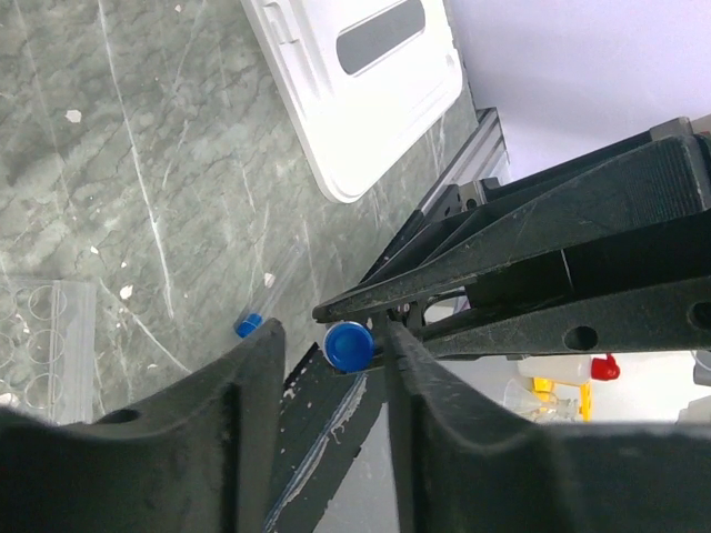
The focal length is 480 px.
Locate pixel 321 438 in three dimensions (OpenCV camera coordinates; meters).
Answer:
(-0.028, 0.142, 0.396)

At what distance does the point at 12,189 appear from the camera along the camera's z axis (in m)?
0.22

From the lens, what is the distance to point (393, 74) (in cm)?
45.2

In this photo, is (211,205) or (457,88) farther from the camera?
(457,88)

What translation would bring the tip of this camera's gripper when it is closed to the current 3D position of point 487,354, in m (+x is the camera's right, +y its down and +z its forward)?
(0.049, 0.010, 0.004)

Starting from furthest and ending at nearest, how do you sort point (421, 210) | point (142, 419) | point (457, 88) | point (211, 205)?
point (457, 88) → point (421, 210) → point (211, 205) → point (142, 419)

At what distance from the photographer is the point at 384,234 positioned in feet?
1.54

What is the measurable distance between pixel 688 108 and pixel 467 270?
59.7 cm

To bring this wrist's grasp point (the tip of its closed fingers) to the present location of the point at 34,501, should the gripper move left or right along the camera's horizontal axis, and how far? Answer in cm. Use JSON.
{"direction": "left", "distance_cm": 2.1}

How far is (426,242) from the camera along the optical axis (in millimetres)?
200

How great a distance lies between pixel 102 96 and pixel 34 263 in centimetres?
9.4

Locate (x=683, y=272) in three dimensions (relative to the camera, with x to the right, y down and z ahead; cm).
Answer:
(9.6, 0.2, 13.9)

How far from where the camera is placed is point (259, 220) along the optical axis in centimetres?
34.1

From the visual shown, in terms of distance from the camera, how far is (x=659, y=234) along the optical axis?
0.475ft

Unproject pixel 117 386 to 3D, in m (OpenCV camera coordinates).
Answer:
(-0.131, 0.066, 0.260)

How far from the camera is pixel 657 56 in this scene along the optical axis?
0.56m

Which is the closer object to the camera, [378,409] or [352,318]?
[352,318]

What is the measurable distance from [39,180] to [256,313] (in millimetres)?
157

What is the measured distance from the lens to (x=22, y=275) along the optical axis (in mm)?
223

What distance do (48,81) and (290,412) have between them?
0.27 meters

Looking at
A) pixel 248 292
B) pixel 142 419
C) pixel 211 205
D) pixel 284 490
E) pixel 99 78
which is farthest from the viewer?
pixel 284 490

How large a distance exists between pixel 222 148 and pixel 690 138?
0.26 metres

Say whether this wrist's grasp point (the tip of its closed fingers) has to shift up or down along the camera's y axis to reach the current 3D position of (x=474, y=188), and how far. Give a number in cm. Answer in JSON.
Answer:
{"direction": "up", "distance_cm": 5.2}

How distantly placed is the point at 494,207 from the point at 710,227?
6.9cm

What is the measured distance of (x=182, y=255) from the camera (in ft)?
0.95

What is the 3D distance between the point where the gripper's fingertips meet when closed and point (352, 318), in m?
0.01

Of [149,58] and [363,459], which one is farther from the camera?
[363,459]
